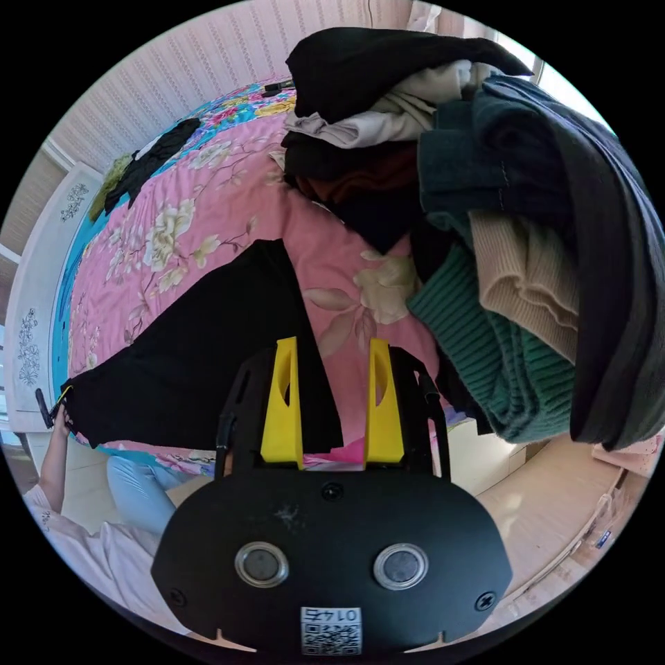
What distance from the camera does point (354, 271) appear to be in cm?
25.0

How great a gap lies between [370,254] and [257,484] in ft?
0.894

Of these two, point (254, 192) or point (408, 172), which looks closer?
point (408, 172)

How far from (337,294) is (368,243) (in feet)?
0.296

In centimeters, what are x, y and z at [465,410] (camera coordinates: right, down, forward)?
(18.3, 9.8, 22.4)

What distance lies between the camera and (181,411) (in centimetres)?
24.4

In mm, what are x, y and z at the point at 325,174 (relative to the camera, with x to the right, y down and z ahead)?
(-11, -203, 185)

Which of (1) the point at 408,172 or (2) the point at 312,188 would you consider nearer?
(1) the point at 408,172

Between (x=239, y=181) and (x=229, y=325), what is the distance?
1.026 feet

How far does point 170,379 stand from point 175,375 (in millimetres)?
16

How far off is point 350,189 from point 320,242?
8.6cm

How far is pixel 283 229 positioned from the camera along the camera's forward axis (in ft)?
0.860

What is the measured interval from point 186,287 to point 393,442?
355 millimetres

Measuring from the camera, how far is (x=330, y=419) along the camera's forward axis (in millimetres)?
227

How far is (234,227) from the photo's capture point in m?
0.269

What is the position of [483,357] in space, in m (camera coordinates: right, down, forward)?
(0.154, 0.018, 0.165)

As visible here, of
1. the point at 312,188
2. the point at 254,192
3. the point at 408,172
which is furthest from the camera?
the point at 254,192

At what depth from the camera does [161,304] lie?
0.265 m

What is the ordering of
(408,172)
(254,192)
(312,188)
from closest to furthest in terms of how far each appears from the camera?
(408,172) → (312,188) → (254,192)

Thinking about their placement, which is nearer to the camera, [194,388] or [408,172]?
[408,172]

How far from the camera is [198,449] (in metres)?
0.246

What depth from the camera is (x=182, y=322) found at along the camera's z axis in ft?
0.809

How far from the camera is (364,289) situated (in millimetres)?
245
